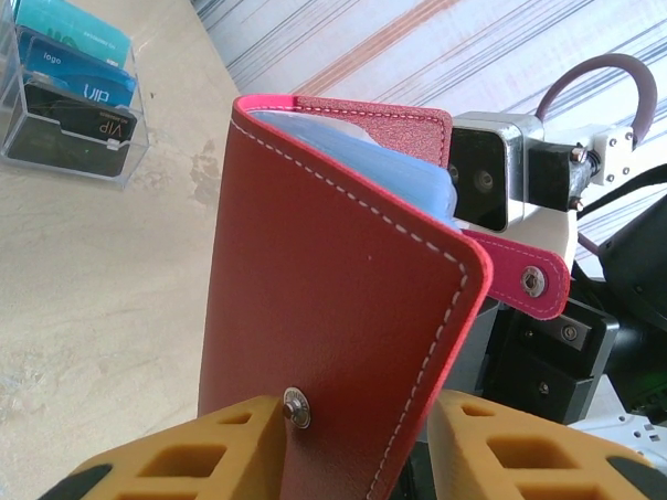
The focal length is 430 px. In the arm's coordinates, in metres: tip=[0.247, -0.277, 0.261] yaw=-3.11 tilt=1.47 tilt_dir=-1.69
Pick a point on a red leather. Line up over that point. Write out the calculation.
Red leather: pixel (511, 256)
Spot straight below the gripper: (317, 424)
Offset right in the image ≈ 0.035 m
Offset up in the image ≈ 0.063 m
Image right, in the arm's axes = (cos(yaw), sin(yaw)) = (cos(-3.11), sin(-3.11)) = (-1.000, -0.032)
Image up, in the arm's axes = (-sin(yaw), cos(yaw)) = (0.032, -1.000)
Move = offset right × image right + offset up × image up = 0.035 × (-1.000, -0.032) + 0.063 × (0.032, -1.000) = (-0.033, -0.064) m
Goal = tip + move = (0.247, -0.277) + (-0.033, -0.064) = (0.214, -0.341) m
Distance to move = √((-0.033)² + (-0.064)²) = 0.072 m
Lined up to begin with (within 0.02 m)? 0.072 ≥ 0.02, so no
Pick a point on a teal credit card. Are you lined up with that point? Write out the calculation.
Teal credit card: pixel (42, 12)
Spot straight below the gripper: (317, 424)
Offset right in the image ≈ -0.162 m
Offset up in the image ≈ 0.306 m
Image right, in the arm's axes = (cos(yaw), sin(yaw)) = (cos(-3.11), sin(-3.11)) = (-1.000, -0.032)
Image up, in the arm's axes = (-sin(yaw), cos(yaw)) = (0.032, -1.000)
Move = offset right × image right + offset up × image up = -0.162 × (-1.000, -0.032) + 0.306 × (0.032, -1.000) = (0.172, -0.301) m
Goal = tip + move = (0.247, -0.277) + (0.172, -0.301) = (0.419, -0.578) m
Distance to move = √(0.172² + (-0.301)²) = 0.347 m
Lined up (within 0.02 m)? 0.347 ≥ 0.02, so no
